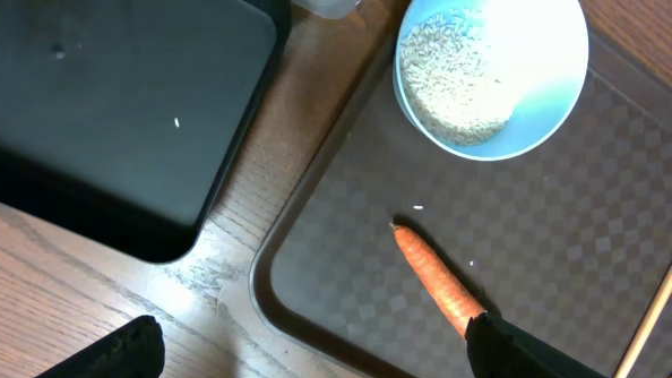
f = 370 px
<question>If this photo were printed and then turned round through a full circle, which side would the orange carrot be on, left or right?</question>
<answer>right</answer>
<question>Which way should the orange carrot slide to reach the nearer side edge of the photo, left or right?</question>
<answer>right</answer>
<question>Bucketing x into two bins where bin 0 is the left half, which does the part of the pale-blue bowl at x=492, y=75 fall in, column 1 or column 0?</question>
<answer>column 1</answer>
